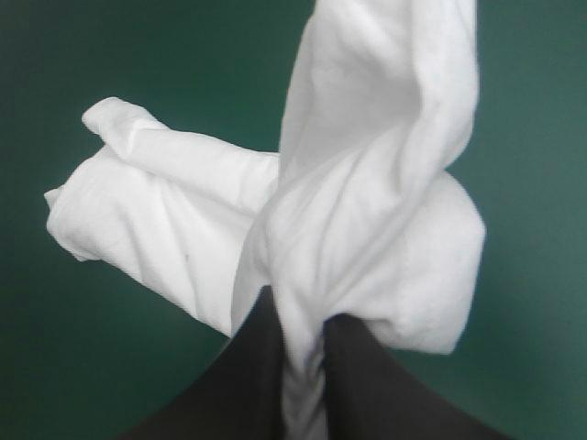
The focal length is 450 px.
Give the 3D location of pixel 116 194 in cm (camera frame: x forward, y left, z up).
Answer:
(37.3, 14.4, 0.3)

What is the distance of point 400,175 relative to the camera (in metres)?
0.11

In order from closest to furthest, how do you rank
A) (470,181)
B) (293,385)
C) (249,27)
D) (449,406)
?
(449,406), (293,385), (470,181), (249,27)

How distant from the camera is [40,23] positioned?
51.8 cm

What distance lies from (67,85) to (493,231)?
42.8 centimetres

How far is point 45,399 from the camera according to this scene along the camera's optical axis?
1.258ft

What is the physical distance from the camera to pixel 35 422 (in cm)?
38.2

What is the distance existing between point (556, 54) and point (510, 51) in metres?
0.03

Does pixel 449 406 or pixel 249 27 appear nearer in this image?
pixel 449 406

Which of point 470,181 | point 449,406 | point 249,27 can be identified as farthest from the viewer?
point 249,27

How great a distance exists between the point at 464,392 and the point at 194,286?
0.628ft

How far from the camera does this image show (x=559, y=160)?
0.27m

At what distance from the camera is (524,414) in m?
0.25

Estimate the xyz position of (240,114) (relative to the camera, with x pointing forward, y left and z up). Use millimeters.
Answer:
(375, 43, 70)

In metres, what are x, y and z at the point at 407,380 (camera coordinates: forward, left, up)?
(0.075, -0.019, -0.030)

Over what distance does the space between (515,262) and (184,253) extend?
226 mm

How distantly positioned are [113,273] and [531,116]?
1.106ft

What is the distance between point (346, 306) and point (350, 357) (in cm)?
1.8

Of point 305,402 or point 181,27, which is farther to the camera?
point 181,27

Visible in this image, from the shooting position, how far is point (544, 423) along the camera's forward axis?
242 millimetres

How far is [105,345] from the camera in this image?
1.225ft

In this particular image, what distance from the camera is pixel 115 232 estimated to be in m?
0.37

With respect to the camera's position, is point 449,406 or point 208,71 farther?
point 208,71
